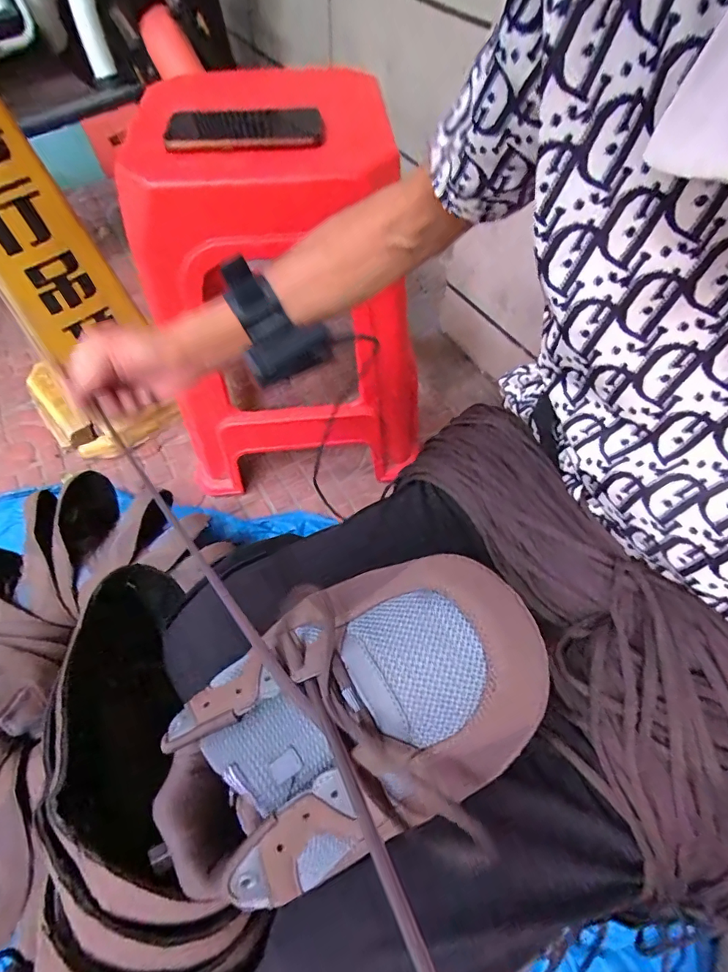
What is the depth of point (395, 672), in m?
0.193
